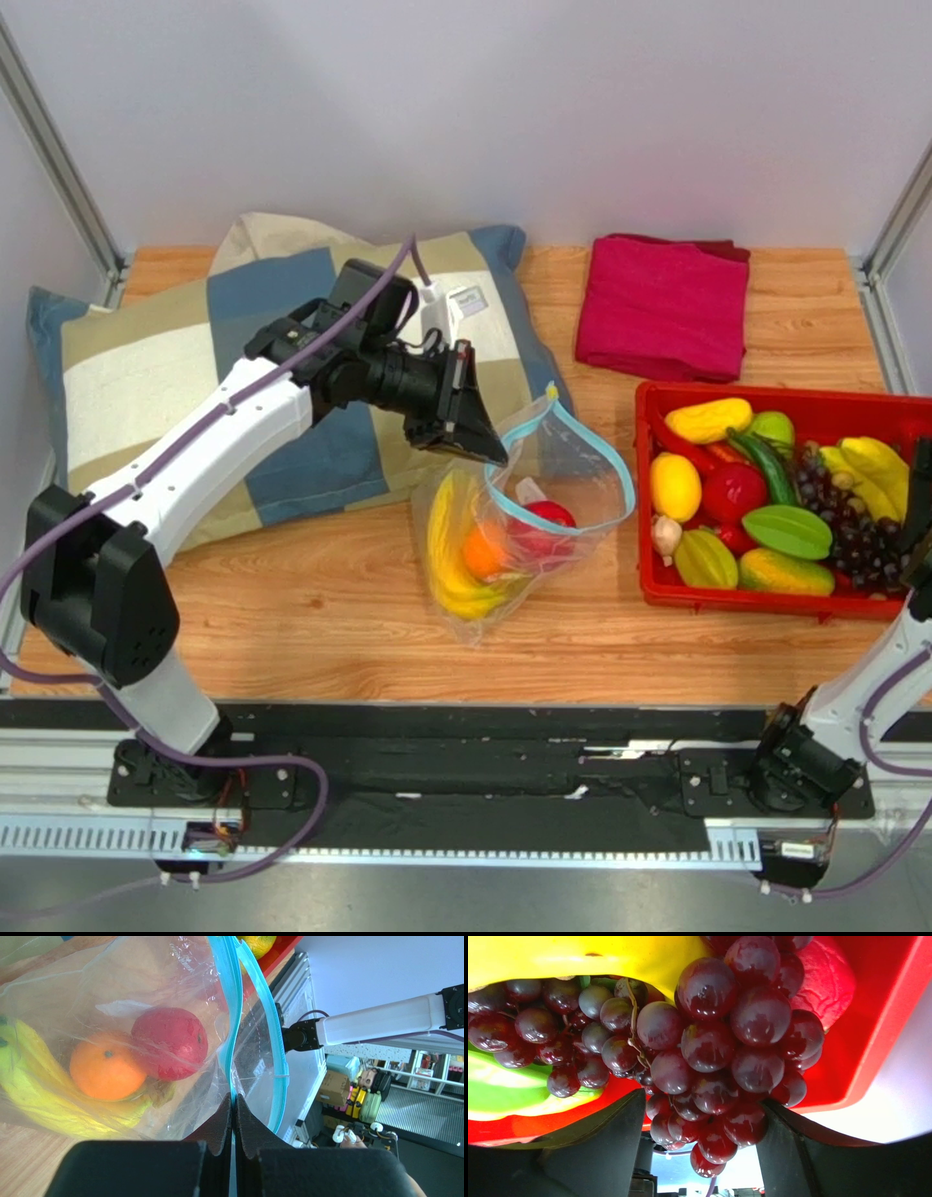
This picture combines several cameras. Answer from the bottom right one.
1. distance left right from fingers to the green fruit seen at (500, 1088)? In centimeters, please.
13.4 centimeters left.
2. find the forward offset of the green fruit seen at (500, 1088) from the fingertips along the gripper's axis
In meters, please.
~0.006 meters.
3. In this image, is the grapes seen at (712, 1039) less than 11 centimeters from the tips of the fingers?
Yep.
